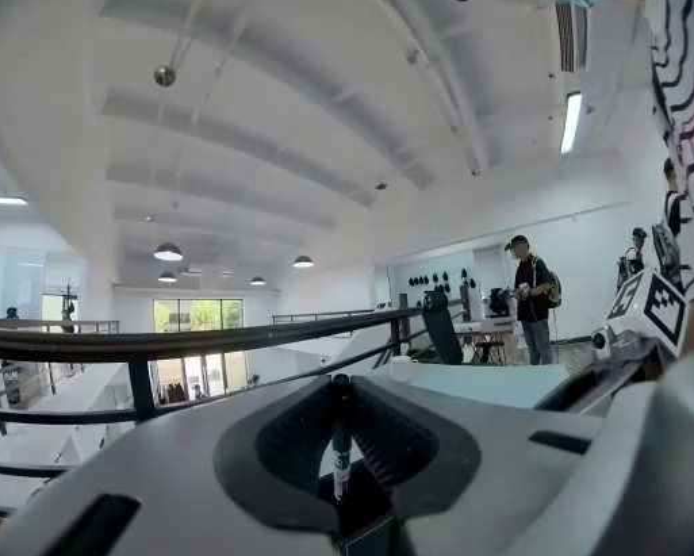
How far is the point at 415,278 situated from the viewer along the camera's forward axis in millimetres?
6748

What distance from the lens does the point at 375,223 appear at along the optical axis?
5716 mm

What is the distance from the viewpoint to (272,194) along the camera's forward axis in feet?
15.230

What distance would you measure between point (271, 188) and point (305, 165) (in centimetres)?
110.0

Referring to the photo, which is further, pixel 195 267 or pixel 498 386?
pixel 195 267

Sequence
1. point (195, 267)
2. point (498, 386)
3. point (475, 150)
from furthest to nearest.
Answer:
1. point (195, 267)
2. point (475, 150)
3. point (498, 386)

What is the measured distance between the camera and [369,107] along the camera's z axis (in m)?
2.536

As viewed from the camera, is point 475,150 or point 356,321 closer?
point 356,321

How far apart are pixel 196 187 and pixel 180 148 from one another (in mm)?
1089

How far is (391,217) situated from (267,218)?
345.4 cm

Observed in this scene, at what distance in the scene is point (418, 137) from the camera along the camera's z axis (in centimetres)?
314.3

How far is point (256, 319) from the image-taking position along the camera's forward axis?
629.5 cm

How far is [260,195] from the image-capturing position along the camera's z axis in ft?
15.182

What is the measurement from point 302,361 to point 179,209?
608.4 centimetres

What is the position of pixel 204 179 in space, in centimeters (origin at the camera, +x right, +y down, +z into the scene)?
(-299.7, -210.1, 354.5)

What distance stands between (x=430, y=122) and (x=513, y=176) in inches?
88.33

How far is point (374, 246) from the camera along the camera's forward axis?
5807mm

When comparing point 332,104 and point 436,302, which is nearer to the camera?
point 436,302

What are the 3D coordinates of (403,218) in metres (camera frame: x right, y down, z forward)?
(1.498, -1.568, 5.165)

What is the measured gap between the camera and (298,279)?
7314mm

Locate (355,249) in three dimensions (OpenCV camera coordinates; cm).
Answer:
(25.0, -87.2, 619.8)

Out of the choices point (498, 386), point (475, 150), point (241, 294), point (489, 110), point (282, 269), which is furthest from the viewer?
point (282, 269)

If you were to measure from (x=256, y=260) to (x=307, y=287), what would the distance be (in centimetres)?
210.2
